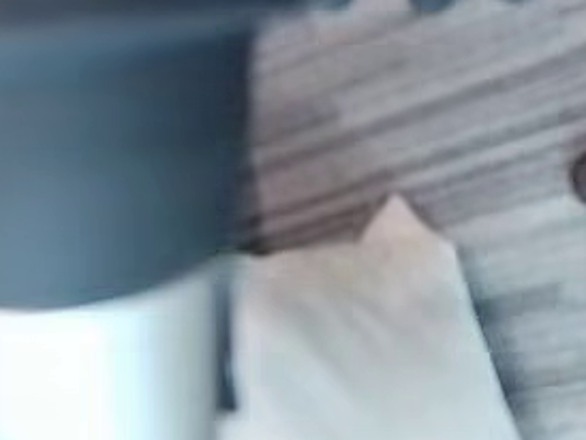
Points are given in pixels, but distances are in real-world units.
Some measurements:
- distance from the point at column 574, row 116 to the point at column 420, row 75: 147 millimetres
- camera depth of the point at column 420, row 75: 606 millimetres
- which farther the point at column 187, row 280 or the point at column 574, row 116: The point at column 574, row 116
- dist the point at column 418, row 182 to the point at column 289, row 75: 181 millimetres
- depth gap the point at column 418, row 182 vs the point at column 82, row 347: 522 millimetres
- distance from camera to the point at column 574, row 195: 548 millimetres
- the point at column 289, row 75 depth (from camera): 670 millimetres
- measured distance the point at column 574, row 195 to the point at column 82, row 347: 537 millimetres
